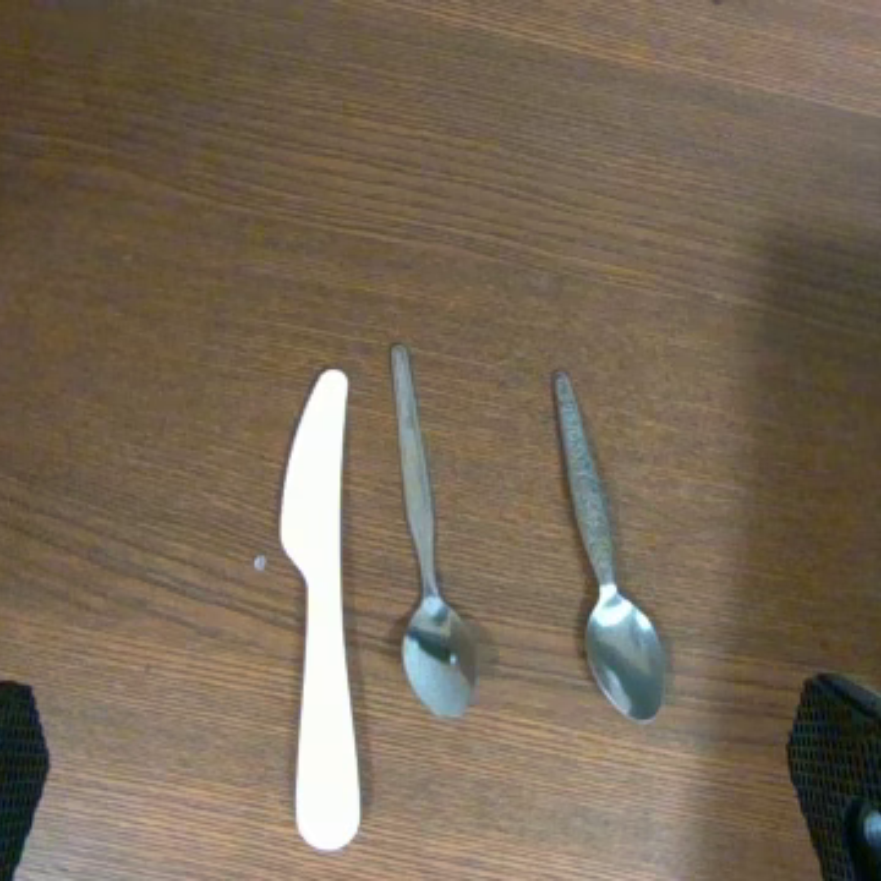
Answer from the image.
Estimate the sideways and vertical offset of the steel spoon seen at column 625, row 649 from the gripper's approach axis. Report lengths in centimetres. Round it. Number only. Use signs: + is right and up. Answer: (8, -13)
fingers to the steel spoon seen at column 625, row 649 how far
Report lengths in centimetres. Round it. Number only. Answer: 22
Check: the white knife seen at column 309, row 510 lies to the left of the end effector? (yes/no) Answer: yes
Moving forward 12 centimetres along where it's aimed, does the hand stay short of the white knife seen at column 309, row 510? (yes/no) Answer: yes
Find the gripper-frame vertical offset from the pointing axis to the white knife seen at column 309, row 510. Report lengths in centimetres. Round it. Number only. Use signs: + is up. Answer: -8
